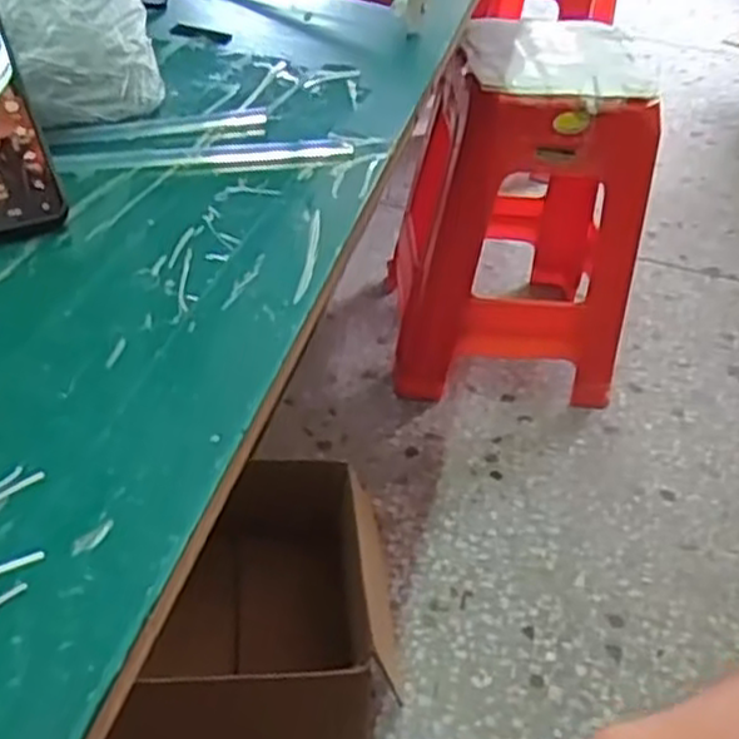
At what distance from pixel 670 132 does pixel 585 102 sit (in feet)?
4.721

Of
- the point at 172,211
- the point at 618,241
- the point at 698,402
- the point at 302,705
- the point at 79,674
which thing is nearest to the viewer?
the point at 79,674

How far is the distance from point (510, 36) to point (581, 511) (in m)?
0.727

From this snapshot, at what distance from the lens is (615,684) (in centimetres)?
110.9

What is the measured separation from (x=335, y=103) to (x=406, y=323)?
0.884 meters

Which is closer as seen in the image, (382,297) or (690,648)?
(690,648)

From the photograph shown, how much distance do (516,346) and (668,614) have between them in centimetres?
45.9

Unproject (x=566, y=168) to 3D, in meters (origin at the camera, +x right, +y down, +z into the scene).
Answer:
(0.284, -0.291, 1.252)

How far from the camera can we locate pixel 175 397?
33.1cm

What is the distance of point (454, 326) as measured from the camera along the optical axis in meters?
1.411

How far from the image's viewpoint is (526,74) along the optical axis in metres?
1.229

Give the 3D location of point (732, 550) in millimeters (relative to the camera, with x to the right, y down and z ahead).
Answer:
(531, 264, 1304)

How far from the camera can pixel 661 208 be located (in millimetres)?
2033

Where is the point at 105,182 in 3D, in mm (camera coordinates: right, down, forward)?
(-138, -98, 448)

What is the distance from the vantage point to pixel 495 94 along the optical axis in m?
1.195

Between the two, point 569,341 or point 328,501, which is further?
point 569,341

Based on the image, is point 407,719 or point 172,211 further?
point 407,719

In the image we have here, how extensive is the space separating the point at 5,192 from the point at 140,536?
7.86 inches

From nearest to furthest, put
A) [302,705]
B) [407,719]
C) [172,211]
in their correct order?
[172,211] < [302,705] < [407,719]

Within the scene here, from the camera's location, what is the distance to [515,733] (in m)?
1.056

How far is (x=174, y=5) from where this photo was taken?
2.125 ft

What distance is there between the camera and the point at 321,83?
0.575 meters

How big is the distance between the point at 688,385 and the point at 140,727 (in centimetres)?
110.6
